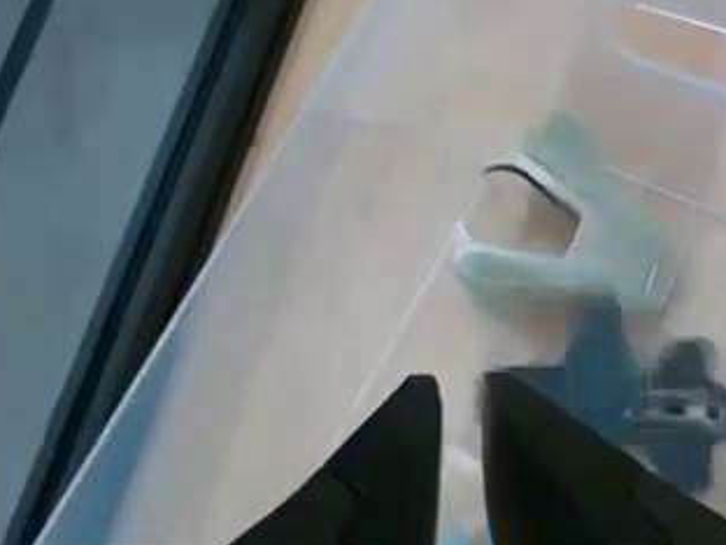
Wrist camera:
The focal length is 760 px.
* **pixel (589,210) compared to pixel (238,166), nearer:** pixel (589,210)
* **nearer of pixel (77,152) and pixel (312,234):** pixel (312,234)
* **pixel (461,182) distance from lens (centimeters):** 22.8
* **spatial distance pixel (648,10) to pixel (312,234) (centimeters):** 12.2
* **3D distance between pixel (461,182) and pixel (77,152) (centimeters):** 140.0
